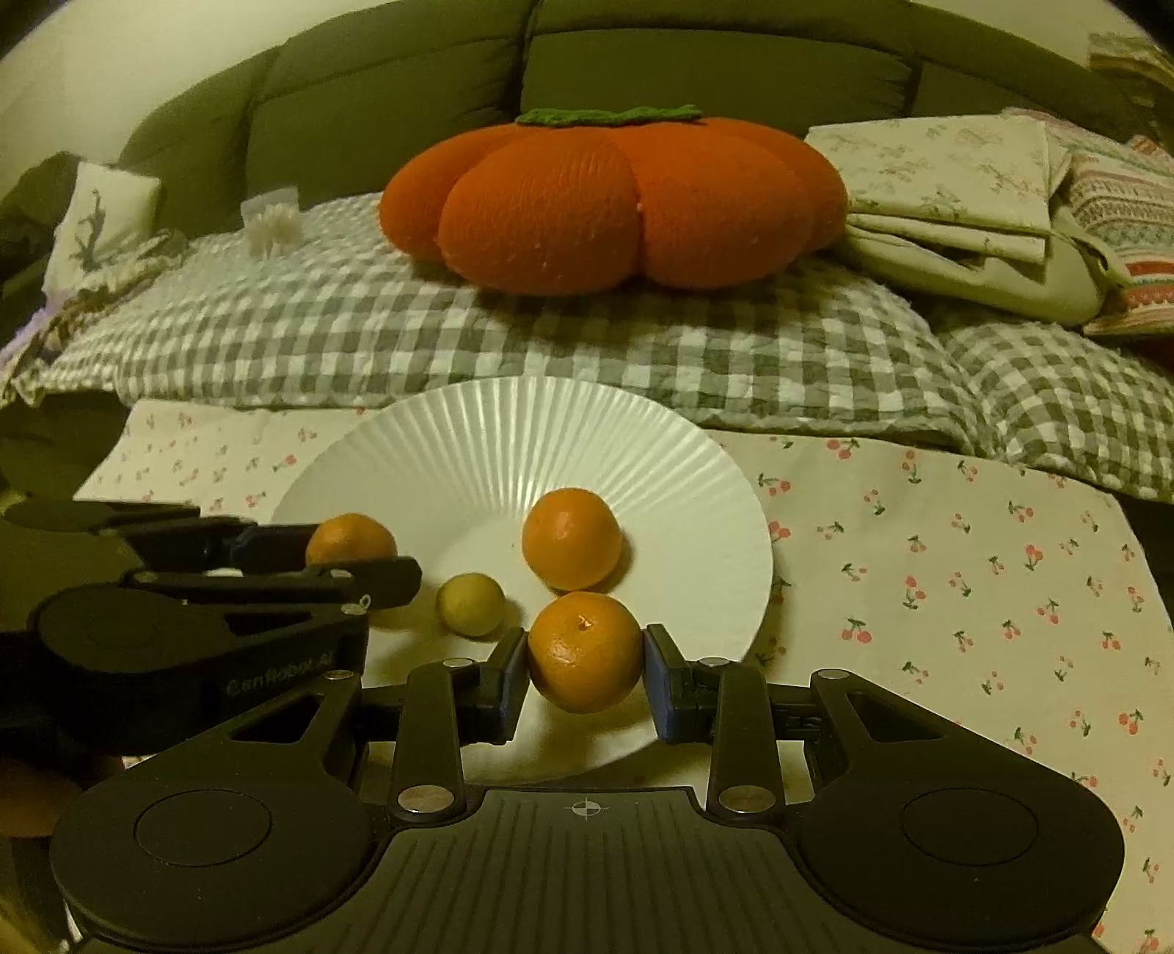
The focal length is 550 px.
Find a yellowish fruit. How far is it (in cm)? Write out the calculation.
Pixel: (470, 604)
Endpoints: (436, 605), (505, 605)
Apparent span = 505 - 436 = 69 px
True span ≈ 2.8 cm
Depth = focal length * true span / apparent span = 550 * 2.8 / 69 = 22.3 cm
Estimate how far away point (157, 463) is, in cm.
34.3
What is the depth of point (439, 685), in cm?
8.9
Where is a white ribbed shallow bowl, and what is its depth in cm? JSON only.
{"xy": [450, 468], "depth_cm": 27.2}
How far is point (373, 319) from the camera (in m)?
0.356
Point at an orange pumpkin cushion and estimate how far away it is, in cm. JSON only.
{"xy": [577, 203], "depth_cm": 27.9}
